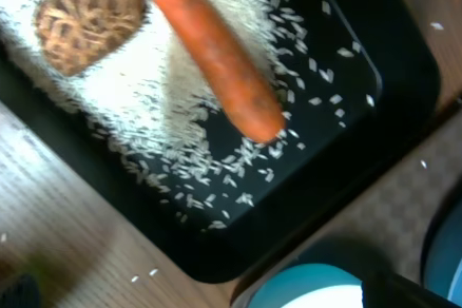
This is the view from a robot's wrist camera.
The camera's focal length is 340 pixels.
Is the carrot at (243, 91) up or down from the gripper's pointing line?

For pointing at the carrot at (243, 91), the required vertical shift in the end effector's frame is up.

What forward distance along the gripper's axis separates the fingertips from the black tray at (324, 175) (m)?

0.127 meters in the pointing direction.

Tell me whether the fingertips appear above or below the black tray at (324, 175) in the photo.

The fingertips appear below the black tray at (324, 175) in the photo.

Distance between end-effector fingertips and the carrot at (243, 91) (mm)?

Something like 120 millimeters.

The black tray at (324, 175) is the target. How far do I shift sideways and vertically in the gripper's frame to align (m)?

Move the gripper 0.080 meters to the right and 0.031 meters down.

